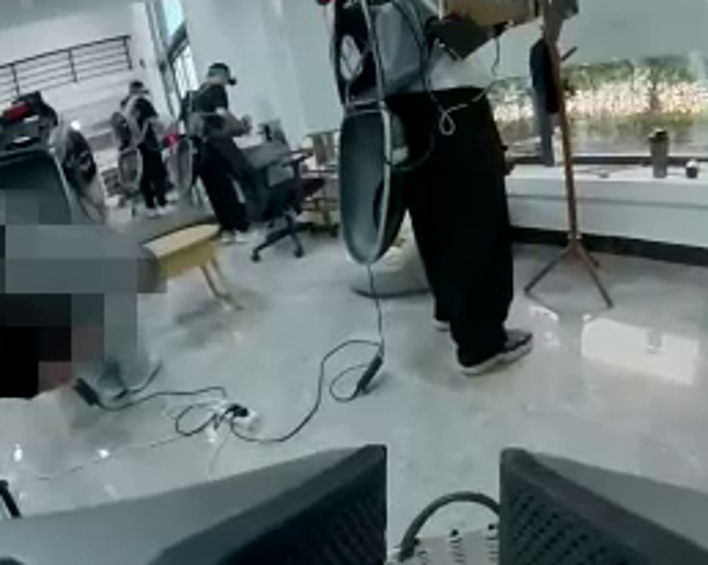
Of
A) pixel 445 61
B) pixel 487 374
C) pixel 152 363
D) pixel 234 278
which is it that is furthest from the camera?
pixel 234 278

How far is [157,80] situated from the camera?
5131 millimetres

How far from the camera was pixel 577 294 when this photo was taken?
150.1cm

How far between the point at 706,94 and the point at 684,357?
1.102 m

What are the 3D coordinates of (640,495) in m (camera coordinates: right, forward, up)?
(0.057, 0.068, -0.046)

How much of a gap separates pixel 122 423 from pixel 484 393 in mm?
1379

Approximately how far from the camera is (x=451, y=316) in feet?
4.090

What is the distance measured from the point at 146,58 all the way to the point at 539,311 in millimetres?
5911

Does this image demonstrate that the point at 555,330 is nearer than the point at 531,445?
No

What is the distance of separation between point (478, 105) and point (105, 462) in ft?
5.489

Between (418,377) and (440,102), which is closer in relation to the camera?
(440,102)

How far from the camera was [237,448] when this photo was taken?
129.4 centimetres

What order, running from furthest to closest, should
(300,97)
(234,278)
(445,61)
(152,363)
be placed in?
(300,97) → (234,278) → (152,363) → (445,61)

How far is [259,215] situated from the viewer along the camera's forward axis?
2.849 metres

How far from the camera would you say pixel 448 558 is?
0.448m

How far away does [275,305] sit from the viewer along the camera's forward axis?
2.220 metres

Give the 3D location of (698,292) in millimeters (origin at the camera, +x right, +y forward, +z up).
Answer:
(1298, 1235, -59)

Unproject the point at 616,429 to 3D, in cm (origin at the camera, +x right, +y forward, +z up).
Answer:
(65.0, 89.3, -39.2)

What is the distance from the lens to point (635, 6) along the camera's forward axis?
1.248 metres

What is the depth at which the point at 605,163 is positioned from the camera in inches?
67.80

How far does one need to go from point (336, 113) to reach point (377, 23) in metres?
2.462

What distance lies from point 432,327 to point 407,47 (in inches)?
41.23
